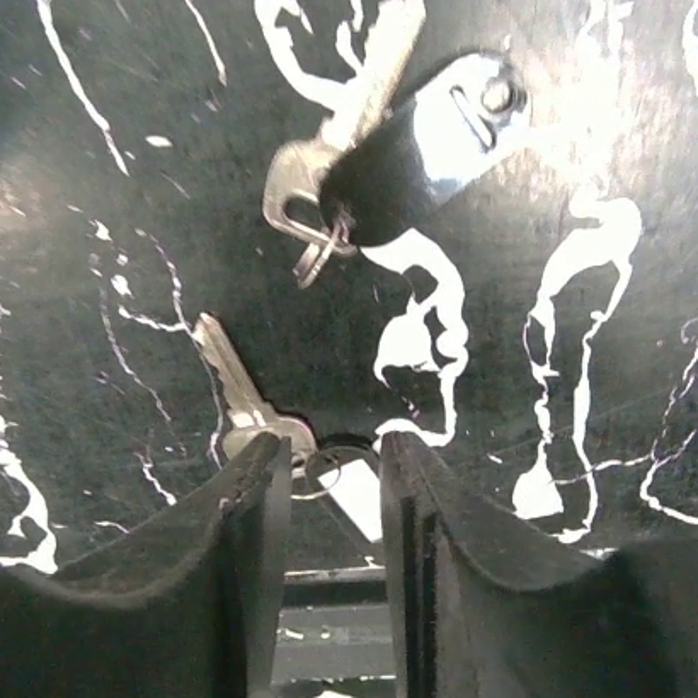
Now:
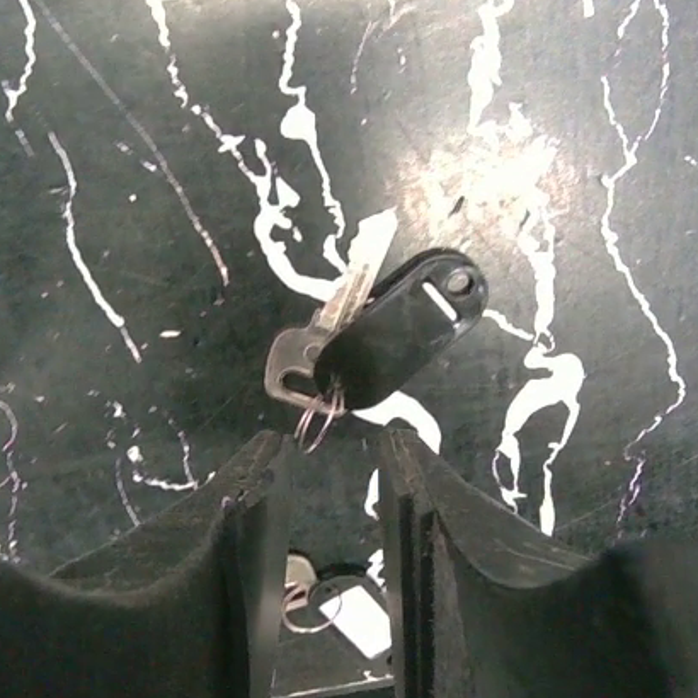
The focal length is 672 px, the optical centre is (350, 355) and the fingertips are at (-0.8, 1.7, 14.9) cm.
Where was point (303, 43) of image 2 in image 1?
out of view
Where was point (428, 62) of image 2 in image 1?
out of view
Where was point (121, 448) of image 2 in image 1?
[106, 277]
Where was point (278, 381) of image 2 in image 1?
[278, 207]
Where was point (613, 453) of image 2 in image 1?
[667, 332]
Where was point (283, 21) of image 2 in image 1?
out of view
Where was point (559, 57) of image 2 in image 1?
out of view
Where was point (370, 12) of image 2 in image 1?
out of view
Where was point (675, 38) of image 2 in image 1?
out of view
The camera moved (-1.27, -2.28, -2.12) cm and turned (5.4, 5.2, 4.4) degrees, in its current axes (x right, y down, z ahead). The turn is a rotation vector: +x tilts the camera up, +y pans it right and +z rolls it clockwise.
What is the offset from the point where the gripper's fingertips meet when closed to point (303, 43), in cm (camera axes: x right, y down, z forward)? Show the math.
Same point in image 1: out of view, so can't triangulate
Depth by eye ≈ 13.5 cm
Right of the camera = (x − centre x) × depth ÷ focal length = (303 − 350) × 13.5 ÷ 672 = -0.9 cm
Down from the camera = (y − centre y) × depth ÷ focal length = (43 − 355) × 13.5 ÷ 672 = -6.3 cm
Offset = (right, down, depth) − fingertips = (-0.9, -6.3, 13.5) − (-0.8, 1.7, 14.9) = (-0.1, -8.0, -1.4) cm
Would the fingertips close on that exact spot? no
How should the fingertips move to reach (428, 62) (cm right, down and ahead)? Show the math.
Same point in image 1: out of view, so can't triangulate
Depth by eye ≈ 13.8 cm
Right of the camera = (x − centre x) × depth ÷ focal length = (428 − 350) × 13.8 ÷ 672 = 1.6 cm
Down from the camera = (y − centre y) × depth ÷ focal length = (62 − 355) × 13.8 ÷ 672 = -6.0 cm
Offset = (right, down, depth) − fingertips = (1.6, -6.0, 13.8) − (-0.8, 1.7, 14.9) = (2.4, -7.7, -1.1) cm
Would the fingertips close on that exact spot? no
